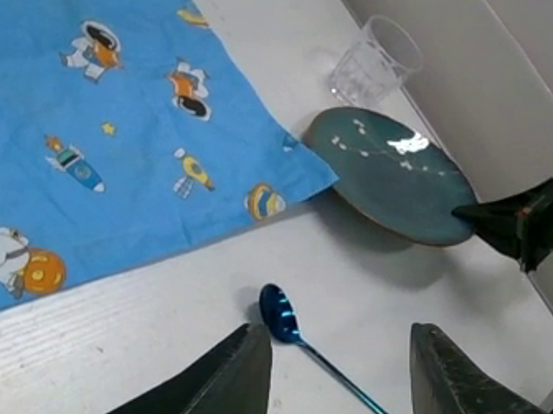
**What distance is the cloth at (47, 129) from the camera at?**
48 cm

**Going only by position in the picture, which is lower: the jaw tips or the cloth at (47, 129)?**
The jaw tips

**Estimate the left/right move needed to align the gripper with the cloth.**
Left: 23 cm

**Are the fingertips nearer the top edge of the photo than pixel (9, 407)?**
Yes

